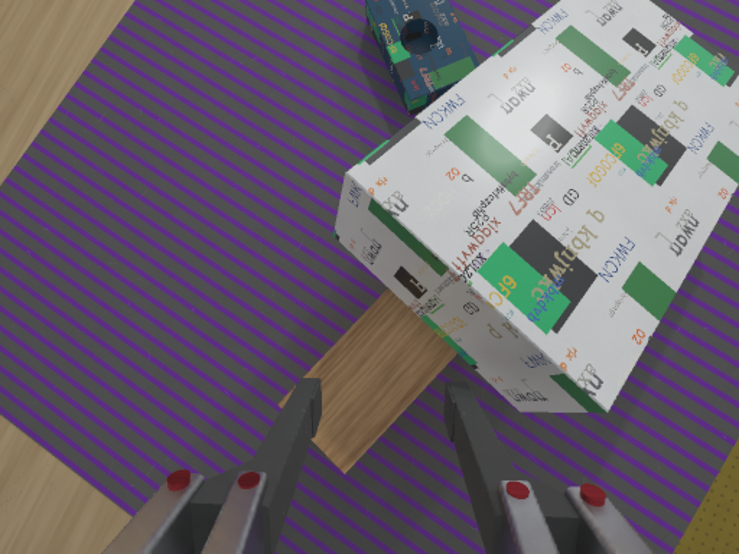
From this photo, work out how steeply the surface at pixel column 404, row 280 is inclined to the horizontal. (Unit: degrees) 71 deg
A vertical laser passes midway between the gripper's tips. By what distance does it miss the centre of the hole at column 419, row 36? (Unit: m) 0.189m
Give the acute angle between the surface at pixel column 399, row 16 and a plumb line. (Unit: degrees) 89 deg
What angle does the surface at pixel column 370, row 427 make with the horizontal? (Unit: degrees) 0 deg
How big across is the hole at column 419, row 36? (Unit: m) 0.022m
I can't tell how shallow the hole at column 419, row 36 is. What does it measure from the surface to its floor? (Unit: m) 0.010m
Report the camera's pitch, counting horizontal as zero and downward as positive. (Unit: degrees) 83 deg
